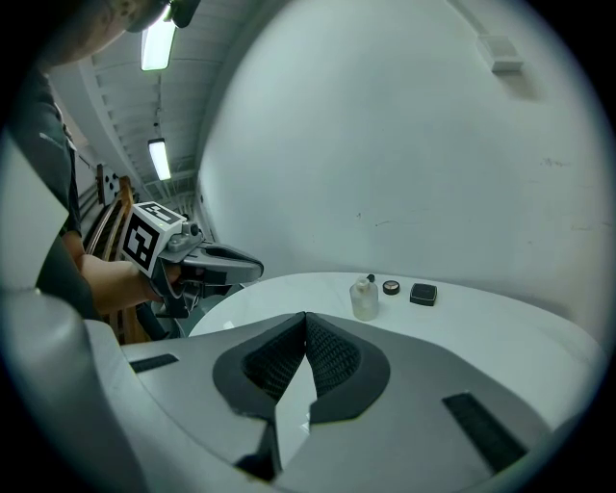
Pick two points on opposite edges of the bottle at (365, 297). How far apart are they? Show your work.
Physical span ~ 6.3 cm
Edges: (350, 300), (377, 296)
Span in pixels = sqrt((377 - 350)**2 + (300 - 296)**2) = 27 px
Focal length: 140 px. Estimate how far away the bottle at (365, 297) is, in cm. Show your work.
Distance from the camera = focal length * physical span / span in pixels = 140 * 6.3 / 27 = 32.7 cm
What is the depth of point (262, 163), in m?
0.73
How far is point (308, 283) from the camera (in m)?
0.56
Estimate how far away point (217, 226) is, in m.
2.12
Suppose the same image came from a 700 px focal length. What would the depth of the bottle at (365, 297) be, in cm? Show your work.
Distance from the camera = focal length * physical span / span in pixels = 700 * 6.3 / 27 = 163.3 cm
